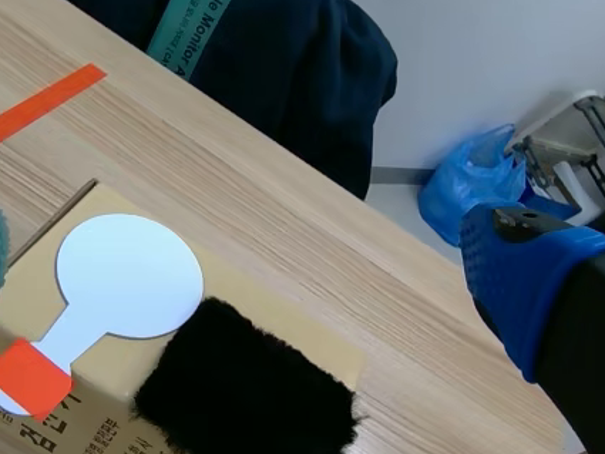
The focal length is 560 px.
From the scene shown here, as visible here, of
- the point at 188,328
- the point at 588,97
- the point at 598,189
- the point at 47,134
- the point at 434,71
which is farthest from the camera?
the point at 598,189

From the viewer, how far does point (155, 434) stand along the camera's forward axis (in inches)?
9.14

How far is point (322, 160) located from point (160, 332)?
454 millimetres

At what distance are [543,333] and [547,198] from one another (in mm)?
2113

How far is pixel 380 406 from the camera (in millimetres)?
424

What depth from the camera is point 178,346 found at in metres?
0.25

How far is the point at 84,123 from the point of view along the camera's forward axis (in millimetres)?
449

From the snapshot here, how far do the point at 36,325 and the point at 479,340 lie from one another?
410 mm

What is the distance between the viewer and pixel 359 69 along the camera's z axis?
65.3 cm

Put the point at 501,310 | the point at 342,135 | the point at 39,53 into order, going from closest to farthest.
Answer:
the point at 501,310
the point at 39,53
the point at 342,135

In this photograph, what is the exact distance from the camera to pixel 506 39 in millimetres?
1529

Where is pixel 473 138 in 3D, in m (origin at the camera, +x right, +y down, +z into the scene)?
(0.574, -0.298, 1.882)

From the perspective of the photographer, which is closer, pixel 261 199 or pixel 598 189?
pixel 261 199

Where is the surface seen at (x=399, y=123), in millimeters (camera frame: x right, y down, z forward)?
(286, -310, 1656)

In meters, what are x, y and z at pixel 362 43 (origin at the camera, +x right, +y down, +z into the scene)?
(0.070, -0.217, 0.651)

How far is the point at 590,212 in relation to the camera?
212.5 cm

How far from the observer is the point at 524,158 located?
1.98 metres

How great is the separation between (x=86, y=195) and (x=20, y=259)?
50mm

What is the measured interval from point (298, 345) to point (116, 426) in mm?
94

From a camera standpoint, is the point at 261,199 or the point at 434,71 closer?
the point at 261,199

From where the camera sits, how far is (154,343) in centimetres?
24.8

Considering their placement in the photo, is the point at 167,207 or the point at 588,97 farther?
the point at 588,97

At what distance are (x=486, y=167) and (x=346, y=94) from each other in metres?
1.38
